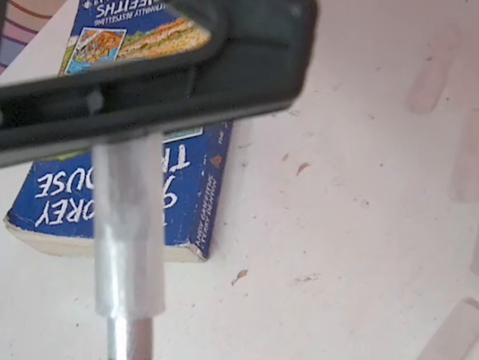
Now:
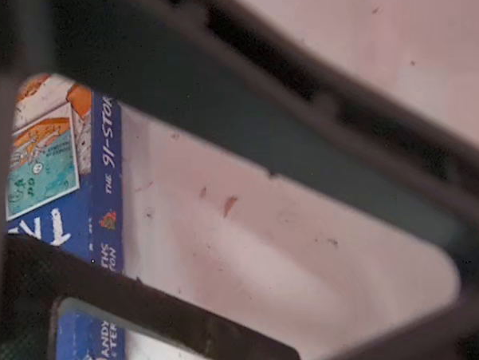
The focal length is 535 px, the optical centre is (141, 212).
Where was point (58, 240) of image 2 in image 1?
[180, 165]
